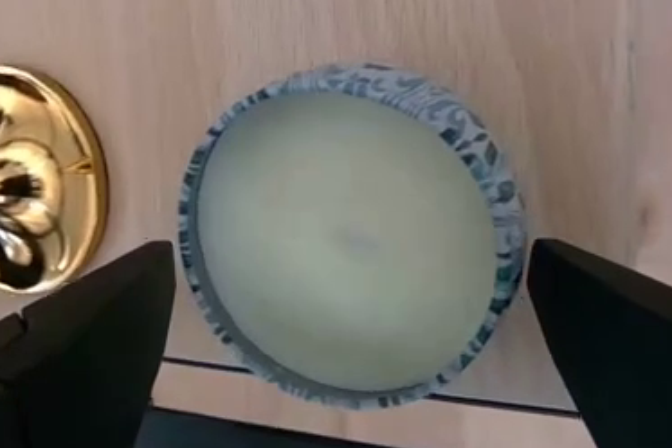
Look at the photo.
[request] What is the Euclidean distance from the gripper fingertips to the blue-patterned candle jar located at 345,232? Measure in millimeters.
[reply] 13mm
